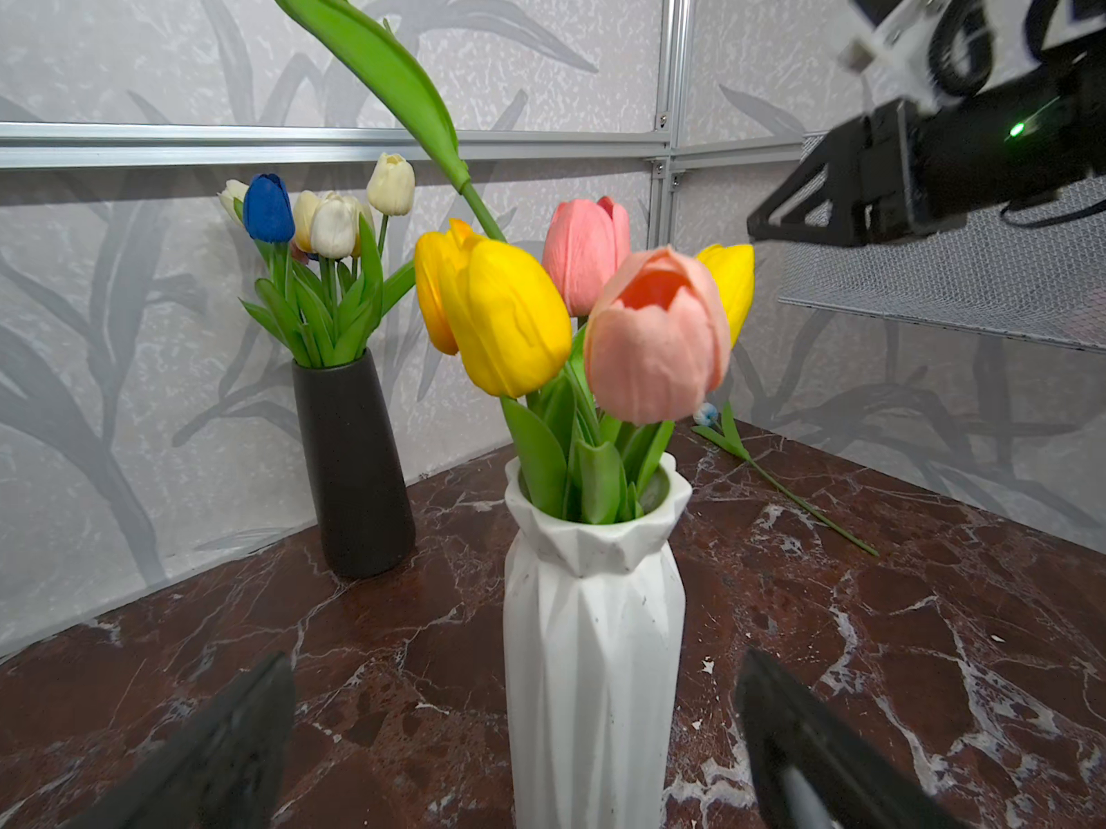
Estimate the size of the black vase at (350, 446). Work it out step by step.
True span: about 20.5 cm
Edges: (334, 367), (376, 575)
Apparent span = sqrt((376 - 334)^2 + (575 - 367)^2) = 212 px
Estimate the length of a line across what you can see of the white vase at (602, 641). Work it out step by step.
True span: about 7.1 cm
Edges: (503, 640), (680, 642)
Apparent span = sqrt((680 - 503)^2 + (642 - 640)^2) = 177 px
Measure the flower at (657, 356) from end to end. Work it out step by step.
True span: about 3.9 cm
Edges: (638, 253), (670, 420)
Apparent span = sqrt((670 - 638)^2 + (420 - 253)^2) = 170 px
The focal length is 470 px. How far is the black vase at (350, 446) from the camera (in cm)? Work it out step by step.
Distance from the camera = focal length * true span / apparent span = 470 * 20.5 / 212 = 45.4 cm
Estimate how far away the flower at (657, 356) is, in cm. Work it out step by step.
Distance from the camera = focal length * true span / apparent span = 470 * 3.9 / 170 = 10.8 cm
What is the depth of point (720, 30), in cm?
67.3
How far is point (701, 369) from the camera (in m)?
0.110
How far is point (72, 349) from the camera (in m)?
0.425
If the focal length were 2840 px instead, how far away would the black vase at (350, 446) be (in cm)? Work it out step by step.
Distance from the camera = focal length * true span / apparent span = 2840 * 20.5 / 212 = 274.6 cm
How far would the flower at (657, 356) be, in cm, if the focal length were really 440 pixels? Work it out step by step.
Distance from the camera = focal length * true span / apparent span = 440 * 3.9 / 170 = 10.1 cm
